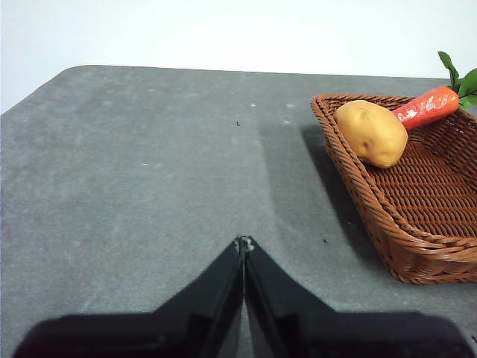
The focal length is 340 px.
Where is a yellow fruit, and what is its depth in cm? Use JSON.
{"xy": [373, 132], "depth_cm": 36.3}
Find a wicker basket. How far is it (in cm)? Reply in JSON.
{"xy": [416, 205], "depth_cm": 34.0}
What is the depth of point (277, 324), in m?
0.071
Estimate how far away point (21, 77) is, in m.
0.711
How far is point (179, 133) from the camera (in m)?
0.460
